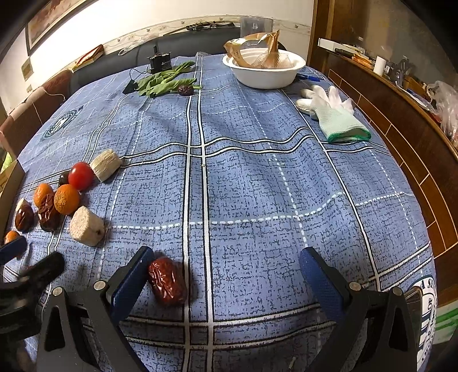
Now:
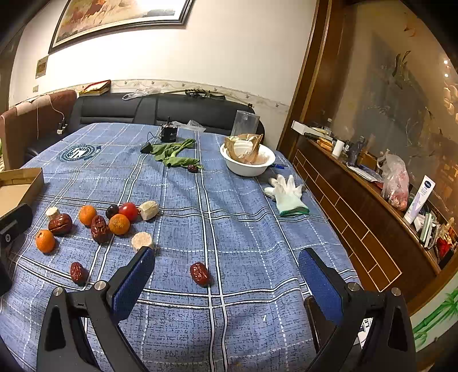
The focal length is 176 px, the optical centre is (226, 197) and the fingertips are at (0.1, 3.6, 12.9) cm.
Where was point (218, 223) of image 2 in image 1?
[217, 163]
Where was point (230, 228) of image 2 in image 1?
[239, 170]
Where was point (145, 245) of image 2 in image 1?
[81, 230]
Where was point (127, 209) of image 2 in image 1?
[76, 172]
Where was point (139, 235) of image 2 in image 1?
[78, 213]
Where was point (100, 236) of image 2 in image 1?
[48, 222]
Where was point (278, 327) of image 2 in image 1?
out of view
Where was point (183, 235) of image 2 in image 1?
[151, 197]
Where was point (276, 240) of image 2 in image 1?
[330, 192]
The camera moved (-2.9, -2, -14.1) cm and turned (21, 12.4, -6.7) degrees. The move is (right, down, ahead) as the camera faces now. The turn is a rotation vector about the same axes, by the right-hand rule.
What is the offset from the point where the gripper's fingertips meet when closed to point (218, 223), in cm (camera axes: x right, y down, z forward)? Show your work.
Same point in image 1: (217, 163)
Lens distortion: small
With the camera's turn undone = (217, 163) rotated by (-21, -12.4, 6.7) degrees = (178, 225)
Disparity in x = 178 − 218 = -40 px
Pixels from centre = 178 − 226 = -48 px
Depth = (focal length × move right − pixels from centre × move ahead) ÷ disparity = (176 × (-2.9) − (-48) × (-14.1)) ÷ (-40) = (-510.4 − 676.8) ÷ (-40) = -1187.2 ÷ (-40) = 29.7 cm
Right of the camera = (x − centre x) × depth ÷ focal length = (218 − 226) × 29.7 ÷ 176 = -1.3 cm
Down from the camera = (y − centre y) × depth ÷ focal length = (223 − 197) × 29.7 ÷ 176 = 4.4 cm
From the fingertips = (right, down, depth) − fingertips = (-1.3, 4.4, 29.7) − (0.1, 3.6, 12.9) = (-1.4, 0.8, 16.8) cm
Is that point where the fingertips would close? no
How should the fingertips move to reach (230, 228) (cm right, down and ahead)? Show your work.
Same point in image 1: (239, 170)
Lens distortion: small
With the camera's turn undone = (239, 170) rotated by (-21, -12.4, 6.7) degrees = (200, 235)
Disparity in x = 200 − 230 = -30 px
Pixels from centre = 200 − 226 = -26 px
Depth = (focal length × move right − pixels from centre × move ahead) ÷ disparity = (176 × (-2.9) − (-26) × (-14.1)) ÷ (-30) = (-510.4 − 366.6) ÷ (-30) = -877 ÷ (-30) = 29.2 cm
Right of the camera = (x − centre x) × depth ÷ focal length = (230 − 226) × 29.2 ÷ 176 = 0.7 cm
Down from the camera = (y − centre y) × depth ÷ focal length = (228 − 197) × 29.2 ÷ 176 = 5.1 cm
From the fingertips = (right, down, depth) − fingertips = (0.7, 5.1, 29.2) − (0.1, 3.6, 12.9) = (0.6, 1.5, 16.3) cm
Is that point where the fingertips would close? no
